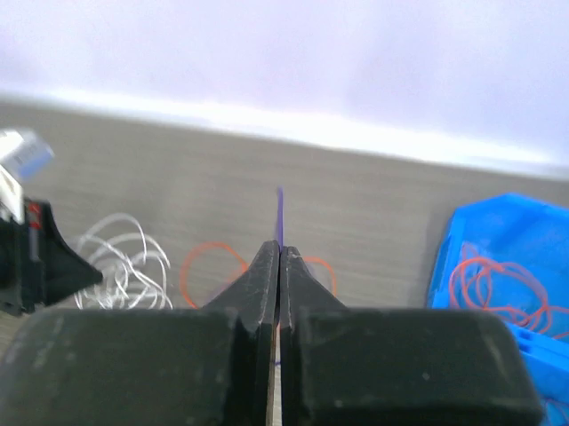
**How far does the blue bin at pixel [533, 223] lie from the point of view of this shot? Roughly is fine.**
It's about 38 centimetres away.

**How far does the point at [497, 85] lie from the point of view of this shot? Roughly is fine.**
It's about 43 centimetres away.

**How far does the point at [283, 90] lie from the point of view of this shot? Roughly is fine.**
It's about 52 centimetres away.

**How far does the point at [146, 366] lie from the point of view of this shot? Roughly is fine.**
It's about 3 centimetres away.

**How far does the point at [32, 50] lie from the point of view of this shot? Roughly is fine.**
It's about 56 centimetres away.

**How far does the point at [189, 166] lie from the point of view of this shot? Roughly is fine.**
It's about 55 centimetres away.

